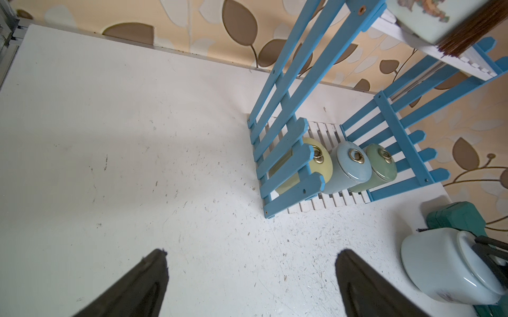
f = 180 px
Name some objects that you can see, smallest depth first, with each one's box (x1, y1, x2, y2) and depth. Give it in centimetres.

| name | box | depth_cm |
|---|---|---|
| white container | [386, 0, 488, 44] | 15.3 |
| blue wooden shelf | [247, 0, 508, 218] | 27.4 |
| yellow canister | [269, 138, 333, 195] | 27.8 |
| light blue canister | [323, 141, 372, 194] | 31.1 |
| white container | [401, 228, 506, 305] | 34.4 |
| green canister | [348, 144, 397, 193] | 34.7 |

